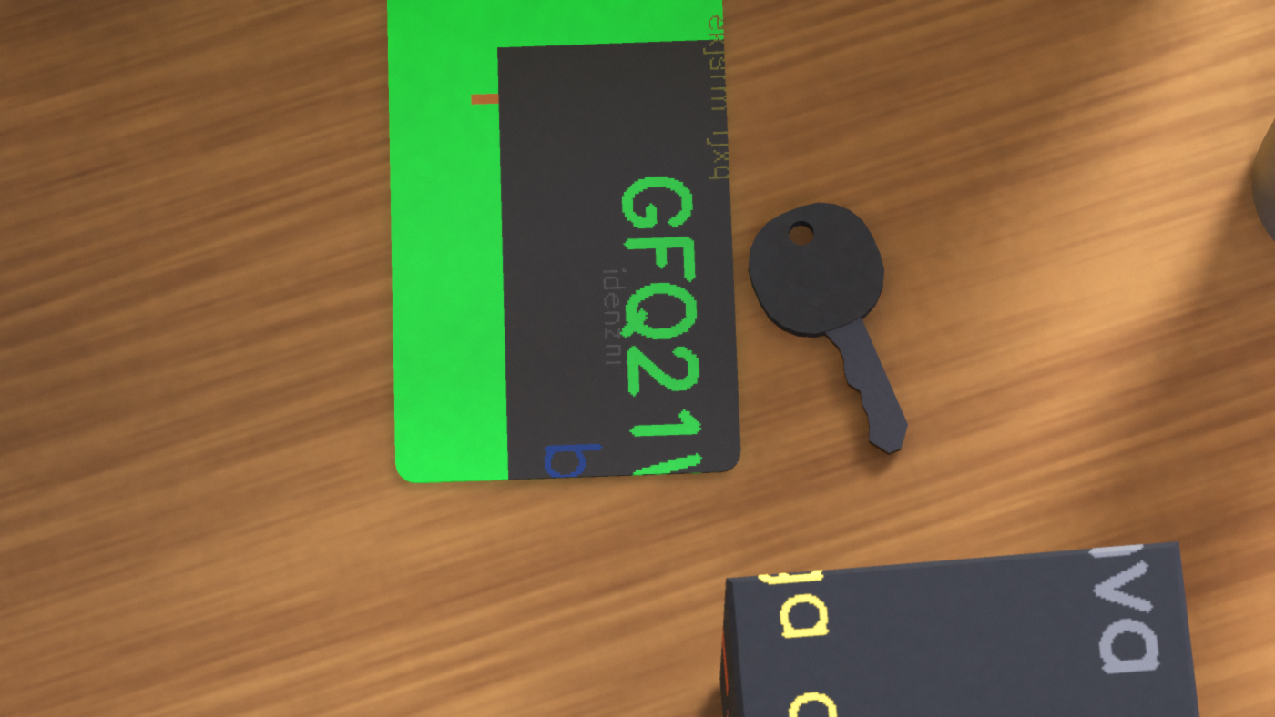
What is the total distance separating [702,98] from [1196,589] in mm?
110

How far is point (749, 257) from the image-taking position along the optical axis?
1.832 ft

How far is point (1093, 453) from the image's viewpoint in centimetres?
55.3

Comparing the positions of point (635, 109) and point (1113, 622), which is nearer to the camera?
point (1113, 622)

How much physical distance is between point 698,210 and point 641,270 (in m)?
0.013

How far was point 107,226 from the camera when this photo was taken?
1.851ft

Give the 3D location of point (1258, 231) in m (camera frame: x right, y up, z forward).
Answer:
(0.098, 0.020, 0.561)

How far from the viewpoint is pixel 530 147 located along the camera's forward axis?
0.565m

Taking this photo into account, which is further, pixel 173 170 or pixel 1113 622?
pixel 173 170

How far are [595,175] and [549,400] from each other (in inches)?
1.48

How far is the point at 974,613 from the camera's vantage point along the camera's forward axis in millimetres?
457

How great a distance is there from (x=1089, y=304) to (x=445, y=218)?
0.103 m

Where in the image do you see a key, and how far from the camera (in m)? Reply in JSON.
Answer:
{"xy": [830, 300], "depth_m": 0.557}

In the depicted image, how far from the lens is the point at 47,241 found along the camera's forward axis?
56.4 centimetres

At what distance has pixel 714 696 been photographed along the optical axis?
0.545m

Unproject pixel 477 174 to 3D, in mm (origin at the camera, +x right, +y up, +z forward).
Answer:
(-25, 29, 564)

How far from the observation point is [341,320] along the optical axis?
56.0 centimetres
